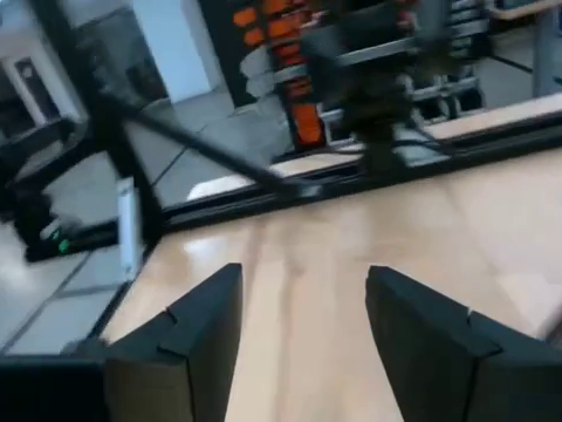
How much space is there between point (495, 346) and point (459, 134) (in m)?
0.636

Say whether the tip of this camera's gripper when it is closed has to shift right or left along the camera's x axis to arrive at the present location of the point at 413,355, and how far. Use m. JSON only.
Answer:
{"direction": "right", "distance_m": 0.021}

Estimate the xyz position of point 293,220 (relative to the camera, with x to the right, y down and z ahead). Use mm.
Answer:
(17, 15, 564)

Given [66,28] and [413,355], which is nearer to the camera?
[413,355]

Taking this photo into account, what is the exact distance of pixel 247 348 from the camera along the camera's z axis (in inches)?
14.22

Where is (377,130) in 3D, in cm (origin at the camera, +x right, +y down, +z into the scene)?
(13.0, -10.8, 51.8)

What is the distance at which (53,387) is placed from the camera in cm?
3.4

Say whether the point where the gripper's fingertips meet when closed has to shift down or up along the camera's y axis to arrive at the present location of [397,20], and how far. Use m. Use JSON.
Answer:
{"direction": "up", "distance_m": 0.184}

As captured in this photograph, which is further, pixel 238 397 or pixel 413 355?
pixel 238 397

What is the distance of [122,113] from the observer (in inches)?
20.68

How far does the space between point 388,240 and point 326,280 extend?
3.70 inches

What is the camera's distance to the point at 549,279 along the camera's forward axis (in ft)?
1.106

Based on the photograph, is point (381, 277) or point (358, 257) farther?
point (358, 257)

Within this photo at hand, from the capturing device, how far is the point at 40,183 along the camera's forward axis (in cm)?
65.3

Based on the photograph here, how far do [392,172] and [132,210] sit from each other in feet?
1.289

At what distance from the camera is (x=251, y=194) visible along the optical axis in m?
0.642

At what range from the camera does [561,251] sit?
36.2 centimetres

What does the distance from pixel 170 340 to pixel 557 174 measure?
556mm

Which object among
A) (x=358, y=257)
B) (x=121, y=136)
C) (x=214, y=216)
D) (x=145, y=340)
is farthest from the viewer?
(x=214, y=216)

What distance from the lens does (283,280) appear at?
17.29 inches

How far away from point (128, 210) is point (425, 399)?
55.1cm

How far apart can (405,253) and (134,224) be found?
0.386 metres

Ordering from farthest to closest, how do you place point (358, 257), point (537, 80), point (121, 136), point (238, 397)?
point (537, 80) → point (121, 136) → point (358, 257) → point (238, 397)

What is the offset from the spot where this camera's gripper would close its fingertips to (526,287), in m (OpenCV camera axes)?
(0.208, 0.048, 0.227)

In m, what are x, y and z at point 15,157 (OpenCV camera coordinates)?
(-0.449, -0.090, 0.617)

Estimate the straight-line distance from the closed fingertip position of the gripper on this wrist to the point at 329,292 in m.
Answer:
0.303

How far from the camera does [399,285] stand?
0.294 feet
